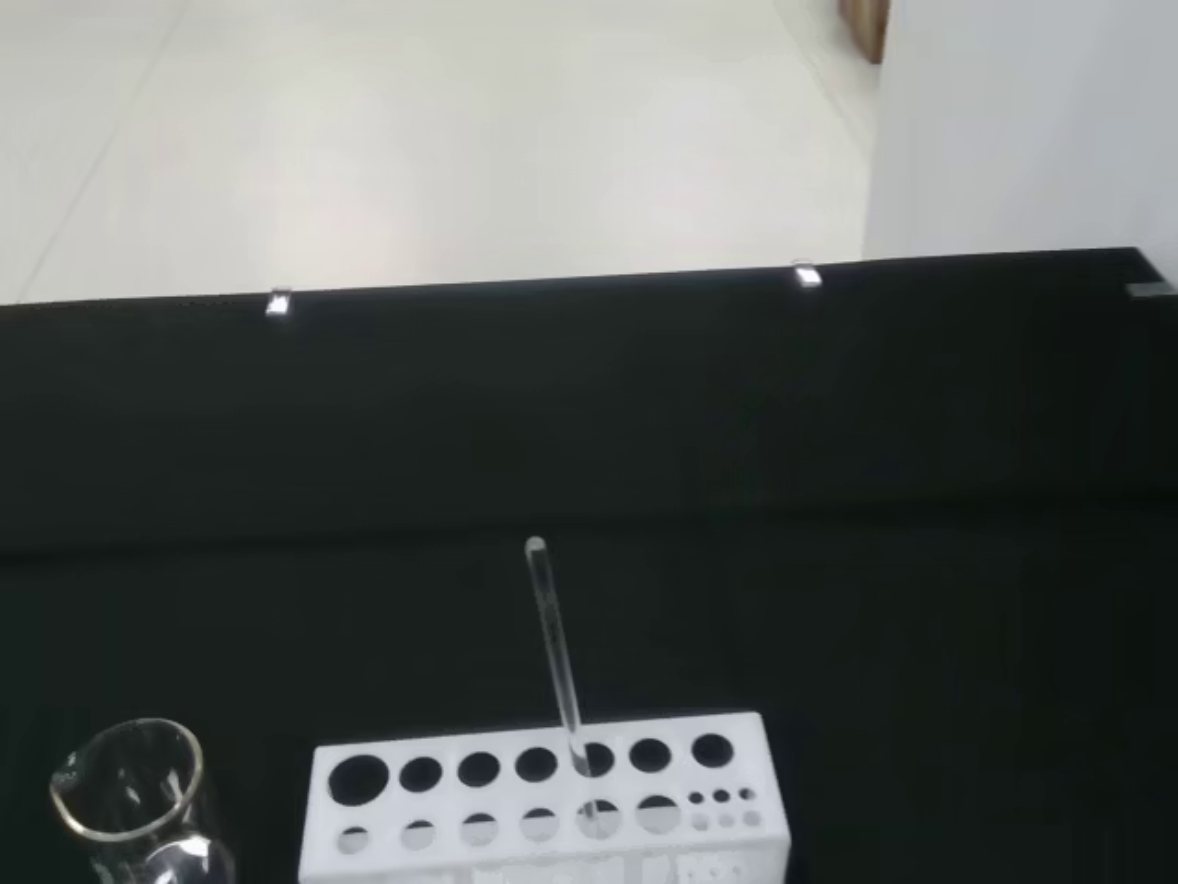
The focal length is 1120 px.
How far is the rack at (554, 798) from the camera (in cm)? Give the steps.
True size ≈ 22.8 cm
Edges: (308, 797), (781, 797)
Apparent size = 781 − 308 = 473 px
Depth = focal length × true size ÷ apparent size = 1120 × 22.8 ÷ 473 = 54.0 cm
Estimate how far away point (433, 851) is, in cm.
52.5
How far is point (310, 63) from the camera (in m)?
3.250
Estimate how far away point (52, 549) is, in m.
0.798
